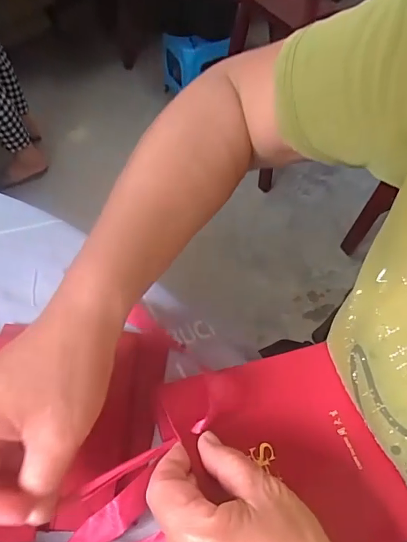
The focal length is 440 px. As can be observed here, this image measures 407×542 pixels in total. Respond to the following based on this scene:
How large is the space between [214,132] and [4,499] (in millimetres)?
250

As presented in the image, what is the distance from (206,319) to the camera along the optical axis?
155.1cm

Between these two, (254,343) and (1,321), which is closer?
(1,321)

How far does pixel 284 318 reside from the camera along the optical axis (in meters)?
1.381

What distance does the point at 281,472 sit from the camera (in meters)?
0.275

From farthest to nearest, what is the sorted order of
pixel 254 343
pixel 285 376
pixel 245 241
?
pixel 245 241 > pixel 254 343 > pixel 285 376

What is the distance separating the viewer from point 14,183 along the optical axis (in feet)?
6.159

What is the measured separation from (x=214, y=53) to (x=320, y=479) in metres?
1.832

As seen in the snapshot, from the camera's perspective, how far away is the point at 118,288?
243mm

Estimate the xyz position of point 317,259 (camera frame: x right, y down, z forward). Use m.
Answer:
(0.402, -0.036, 1.564)

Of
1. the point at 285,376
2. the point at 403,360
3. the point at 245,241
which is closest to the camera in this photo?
the point at 403,360

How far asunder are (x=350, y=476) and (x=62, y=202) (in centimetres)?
187.9

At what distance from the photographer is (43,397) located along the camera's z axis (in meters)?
0.213

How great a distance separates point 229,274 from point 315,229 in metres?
0.325

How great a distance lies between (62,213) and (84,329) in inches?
72.90

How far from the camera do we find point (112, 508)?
0.833 ft

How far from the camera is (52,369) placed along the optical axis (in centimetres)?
21.6

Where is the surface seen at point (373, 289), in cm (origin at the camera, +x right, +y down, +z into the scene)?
(11.0, 1.3, 28.5)

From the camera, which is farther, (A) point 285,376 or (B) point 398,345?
(A) point 285,376

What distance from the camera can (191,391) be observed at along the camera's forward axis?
0.936 feet

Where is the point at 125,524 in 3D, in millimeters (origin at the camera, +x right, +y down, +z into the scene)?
(-48, 154, 256)

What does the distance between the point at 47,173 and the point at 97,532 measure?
186.7 cm

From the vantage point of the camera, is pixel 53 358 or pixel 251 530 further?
pixel 53 358
